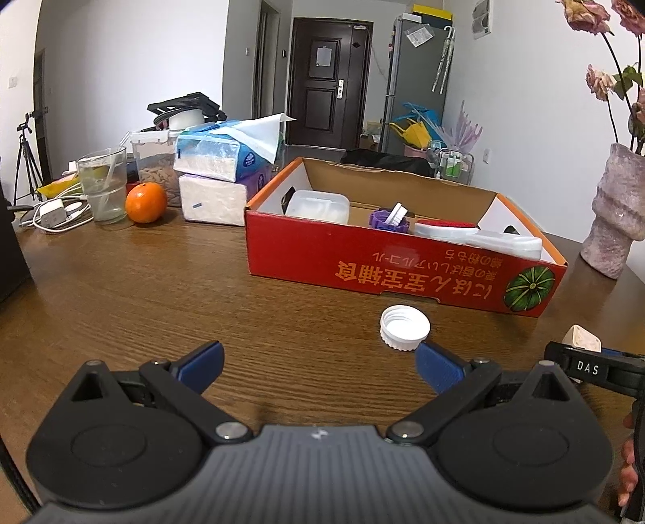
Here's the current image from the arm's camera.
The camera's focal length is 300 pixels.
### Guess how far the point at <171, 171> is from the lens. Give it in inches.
15.7 inches, roughly.

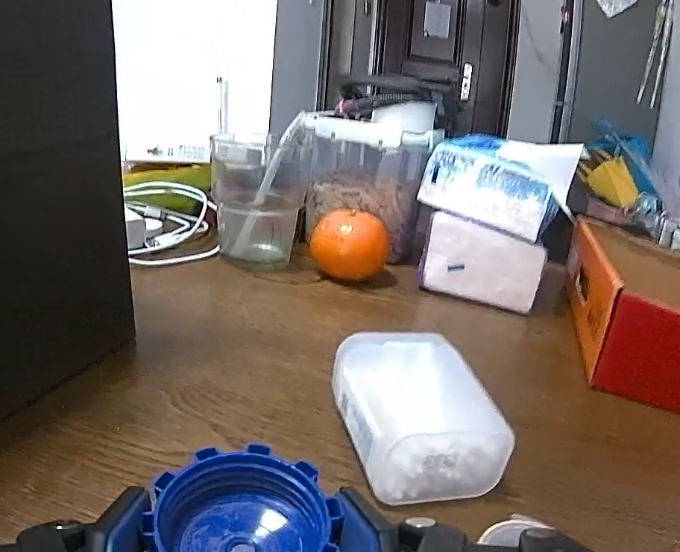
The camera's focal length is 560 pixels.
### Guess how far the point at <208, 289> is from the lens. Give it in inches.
16.4 inches, roughly.

